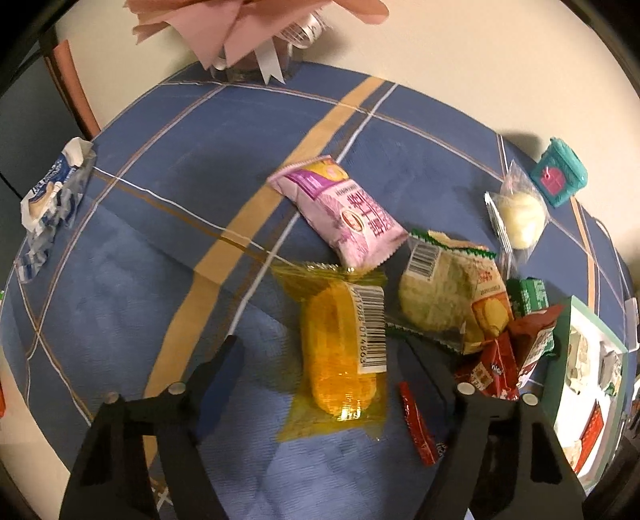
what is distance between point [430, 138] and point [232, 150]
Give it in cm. 23.2 centimeters.
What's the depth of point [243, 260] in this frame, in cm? 17.5 centimeters.
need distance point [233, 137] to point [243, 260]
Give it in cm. 15.5 centimeters.
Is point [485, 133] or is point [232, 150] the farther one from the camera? Point [485, 133].
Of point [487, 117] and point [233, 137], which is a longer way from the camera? Point [487, 117].
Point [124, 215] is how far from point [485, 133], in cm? 50.2 centimeters.
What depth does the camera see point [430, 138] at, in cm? 24.6 centimeters.
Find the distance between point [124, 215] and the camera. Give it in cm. 18.6 centimeters.
